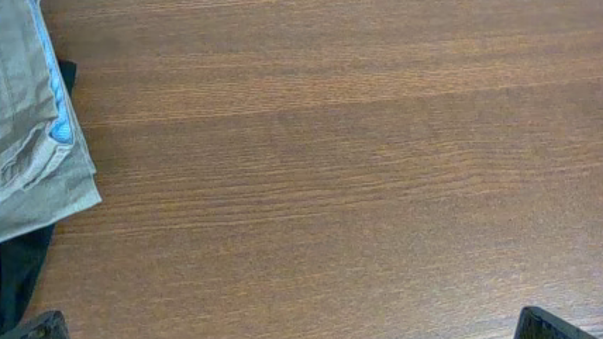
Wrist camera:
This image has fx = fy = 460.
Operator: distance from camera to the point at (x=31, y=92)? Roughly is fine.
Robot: 35 cm.
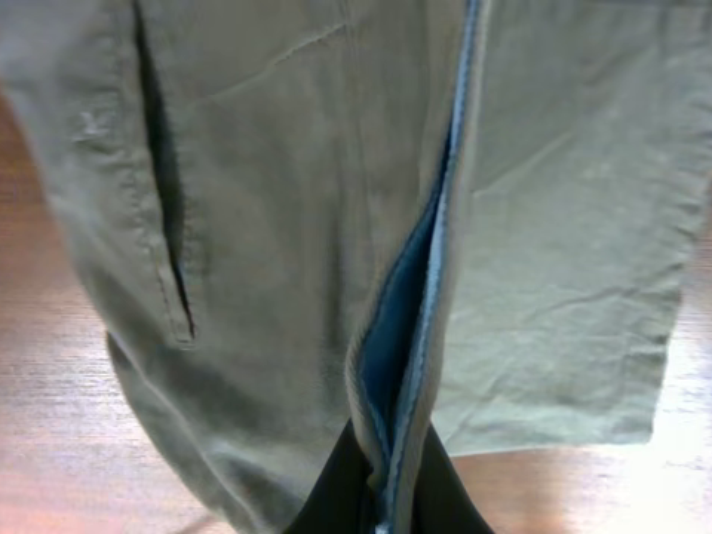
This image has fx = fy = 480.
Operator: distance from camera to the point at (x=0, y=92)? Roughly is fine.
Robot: 27 cm.
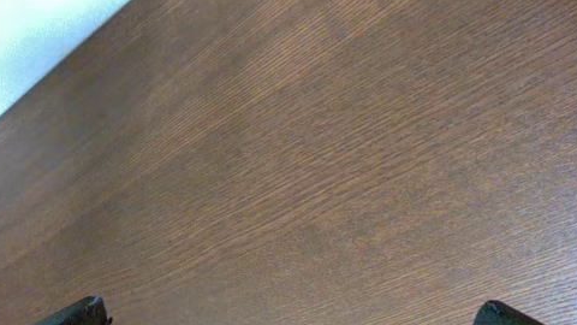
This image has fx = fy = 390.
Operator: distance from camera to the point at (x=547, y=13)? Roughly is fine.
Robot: 25 cm.
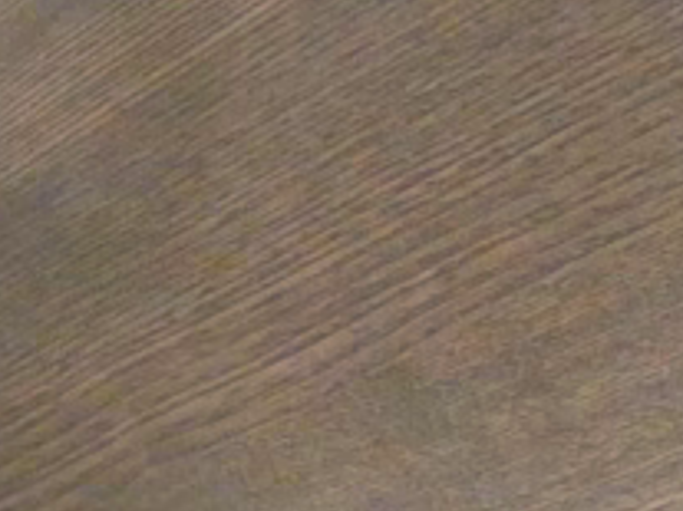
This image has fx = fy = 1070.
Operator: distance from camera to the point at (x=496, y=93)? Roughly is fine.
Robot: 29 cm.
